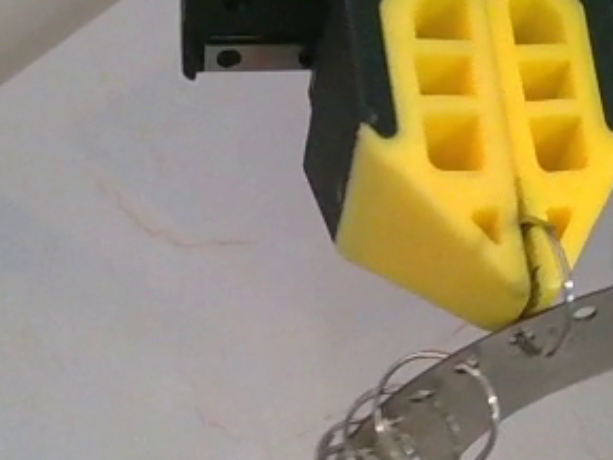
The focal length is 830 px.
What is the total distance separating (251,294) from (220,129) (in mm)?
133

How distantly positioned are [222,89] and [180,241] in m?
0.115

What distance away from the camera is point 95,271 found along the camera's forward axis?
54.3 centimetres

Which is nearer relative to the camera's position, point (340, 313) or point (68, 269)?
point (340, 313)

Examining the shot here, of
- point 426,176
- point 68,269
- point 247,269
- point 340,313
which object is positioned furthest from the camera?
point 68,269

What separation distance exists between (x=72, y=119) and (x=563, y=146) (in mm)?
556

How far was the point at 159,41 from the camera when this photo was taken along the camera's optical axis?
63.4cm

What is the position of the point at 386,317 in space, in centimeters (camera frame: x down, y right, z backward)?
(4.2, 3.9, -40.2)

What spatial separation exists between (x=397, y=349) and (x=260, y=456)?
3.35 inches

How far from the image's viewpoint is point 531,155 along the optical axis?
0.459 ft

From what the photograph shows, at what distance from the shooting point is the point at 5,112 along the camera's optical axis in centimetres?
71.6

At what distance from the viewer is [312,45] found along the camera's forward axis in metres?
0.187

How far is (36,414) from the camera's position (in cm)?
50.7

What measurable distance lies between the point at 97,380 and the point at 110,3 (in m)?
0.414

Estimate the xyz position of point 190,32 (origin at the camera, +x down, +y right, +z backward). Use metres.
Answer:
(-0.043, -0.025, -0.180)

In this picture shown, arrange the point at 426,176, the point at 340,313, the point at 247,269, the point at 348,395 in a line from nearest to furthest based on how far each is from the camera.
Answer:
the point at 426,176 → the point at 348,395 → the point at 340,313 → the point at 247,269

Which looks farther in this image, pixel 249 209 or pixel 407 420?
pixel 249 209

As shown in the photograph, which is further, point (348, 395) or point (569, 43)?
point (348, 395)

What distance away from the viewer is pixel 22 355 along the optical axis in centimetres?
54.3

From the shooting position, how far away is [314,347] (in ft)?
1.368

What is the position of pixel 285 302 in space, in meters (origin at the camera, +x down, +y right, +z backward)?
(0.038, -0.011, -0.441)

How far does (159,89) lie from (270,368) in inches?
10.31

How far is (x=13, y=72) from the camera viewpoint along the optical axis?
0.811 meters
